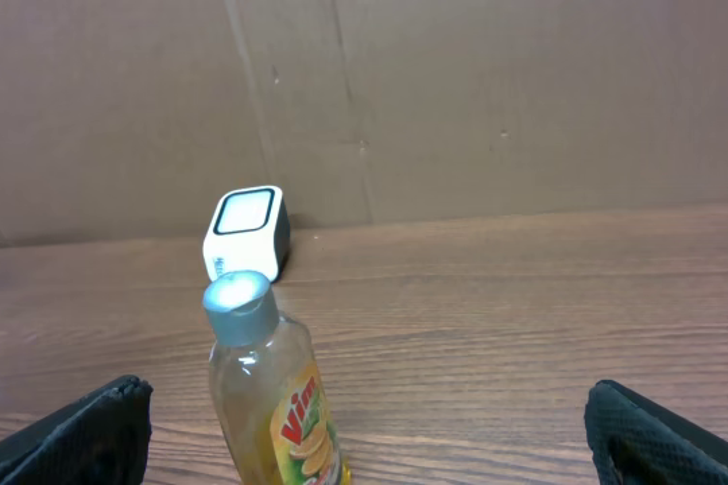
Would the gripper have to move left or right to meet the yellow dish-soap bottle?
Left, as far as I can tell.

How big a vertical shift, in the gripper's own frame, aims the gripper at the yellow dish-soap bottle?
9.1 cm down in the tool frame.

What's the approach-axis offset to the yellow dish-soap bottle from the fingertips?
Approximately 8.9 cm.

